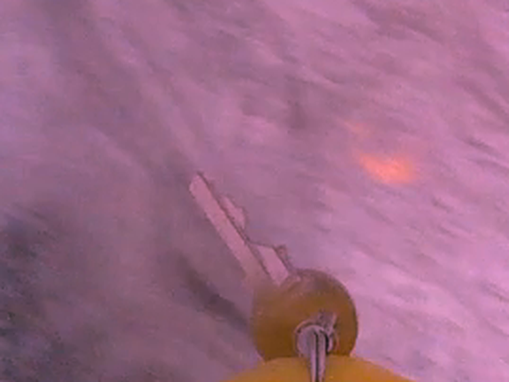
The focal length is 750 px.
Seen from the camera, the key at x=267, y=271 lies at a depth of 0.108m.
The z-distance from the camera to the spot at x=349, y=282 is 0.110m.
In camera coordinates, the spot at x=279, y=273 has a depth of 0.108m.
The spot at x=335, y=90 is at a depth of 0.103m.
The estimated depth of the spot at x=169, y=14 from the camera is 0.098m.
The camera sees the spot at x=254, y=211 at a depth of 0.105m.
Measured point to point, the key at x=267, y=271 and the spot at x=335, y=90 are 0.028m apart.
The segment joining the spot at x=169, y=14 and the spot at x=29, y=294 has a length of 0.042m.
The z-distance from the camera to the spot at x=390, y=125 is 0.105m.
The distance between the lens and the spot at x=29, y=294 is 0.103m.
